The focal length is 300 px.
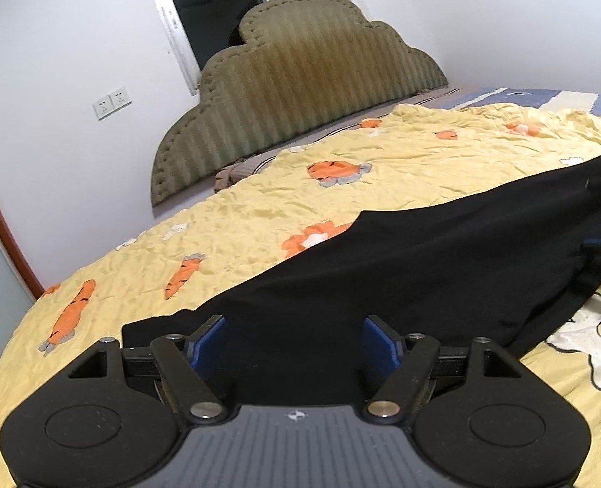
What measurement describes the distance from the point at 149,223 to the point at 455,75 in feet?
7.282

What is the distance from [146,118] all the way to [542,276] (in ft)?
4.633

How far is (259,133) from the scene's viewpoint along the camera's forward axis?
1353 millimetres

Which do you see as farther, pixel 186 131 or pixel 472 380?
pixel 186 131

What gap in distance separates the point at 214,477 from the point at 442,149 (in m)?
0.575

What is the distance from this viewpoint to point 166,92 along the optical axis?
3.739 feet

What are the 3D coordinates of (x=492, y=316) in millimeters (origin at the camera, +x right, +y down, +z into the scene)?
(127, 47, 166)

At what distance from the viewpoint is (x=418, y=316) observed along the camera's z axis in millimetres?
192

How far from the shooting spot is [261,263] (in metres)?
0.358

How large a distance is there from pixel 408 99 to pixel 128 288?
184.3cm

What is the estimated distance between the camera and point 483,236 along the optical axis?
22.5 cm

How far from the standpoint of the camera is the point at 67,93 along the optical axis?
91.7 cm

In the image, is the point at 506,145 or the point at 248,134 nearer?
the point at 506,145

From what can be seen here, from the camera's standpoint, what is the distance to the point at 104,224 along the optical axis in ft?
3.788

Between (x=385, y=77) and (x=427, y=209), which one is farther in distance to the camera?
(x=385, y=77)

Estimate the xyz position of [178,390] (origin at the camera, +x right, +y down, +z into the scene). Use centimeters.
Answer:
(-3.0, 3.6, 6.4)

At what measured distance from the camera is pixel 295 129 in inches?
56.49
